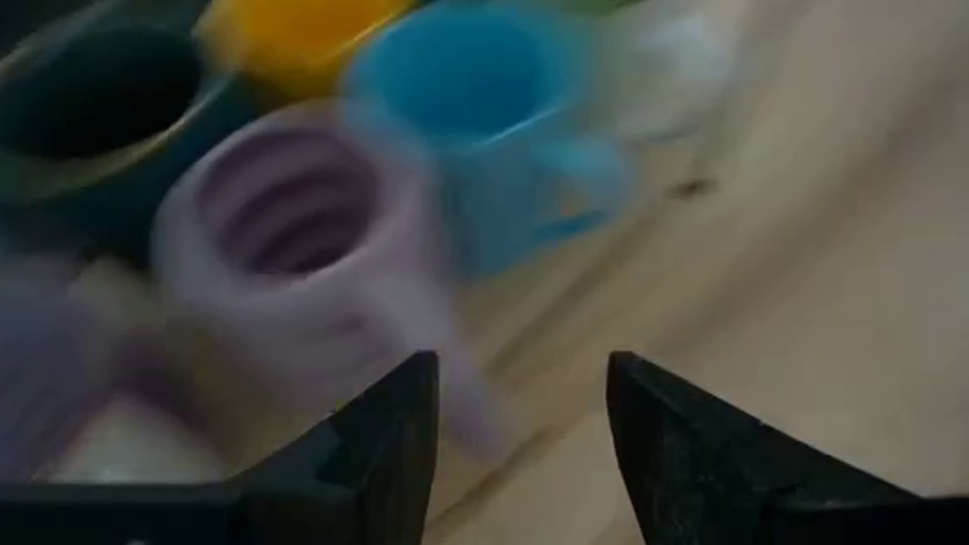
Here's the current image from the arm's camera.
Q: How far does the TCP still need to travel forward to reach the level of the blue mug at (470, 74)?
A. 170 millimetres
B. 239 millimetres
C. 338 millimetres
D. 120 millimetres
A: A
Q: Find the left/right offset of the blue mug at (470, 74) relative to the tips of the gripper. [millimetres]
A: Left: 15 millimetres
Q: Robot, how far up or down in your own frame do you need to shift to line up with the blue mug at (470, 74)?
A. down: 56 millimetres
B. up: 56 millimetres
A: B
